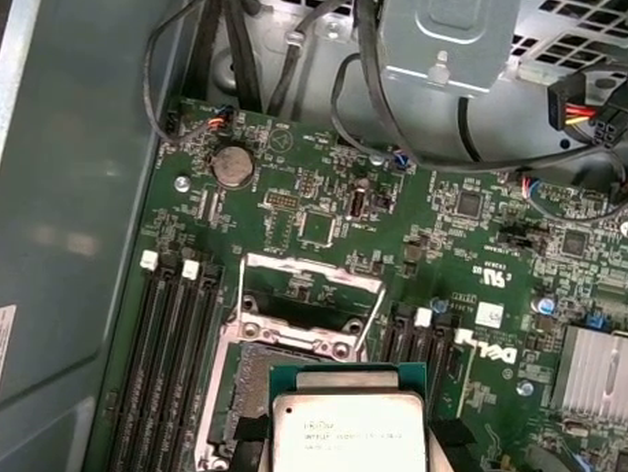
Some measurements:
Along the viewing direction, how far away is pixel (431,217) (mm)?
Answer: Depth: 281 mm.
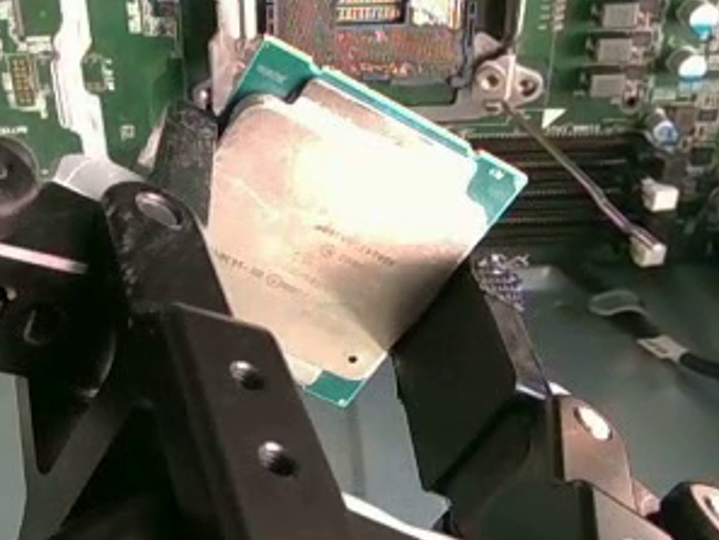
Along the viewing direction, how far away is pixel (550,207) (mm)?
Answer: Depth: 316 mm.
